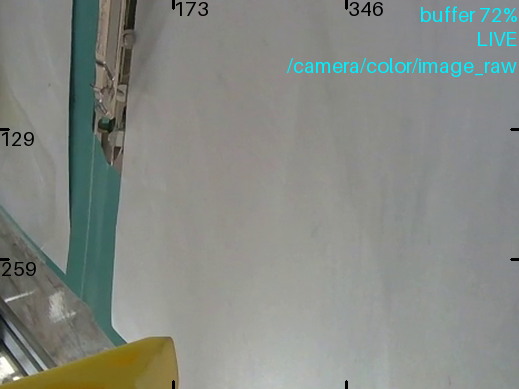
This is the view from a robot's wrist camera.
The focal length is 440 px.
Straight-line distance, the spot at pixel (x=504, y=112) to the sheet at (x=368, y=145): 0.04 m.
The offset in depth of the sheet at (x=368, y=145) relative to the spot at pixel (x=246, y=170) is -0.03 m.
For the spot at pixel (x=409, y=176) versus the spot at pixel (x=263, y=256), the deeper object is the spot at pixel (x=263, y=256).
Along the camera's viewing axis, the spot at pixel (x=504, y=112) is 0.10 m out.
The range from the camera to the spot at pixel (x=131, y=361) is 0.08 m.
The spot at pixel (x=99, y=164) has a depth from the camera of 0.24 m.
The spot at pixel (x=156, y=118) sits 0.20 m from the camera.
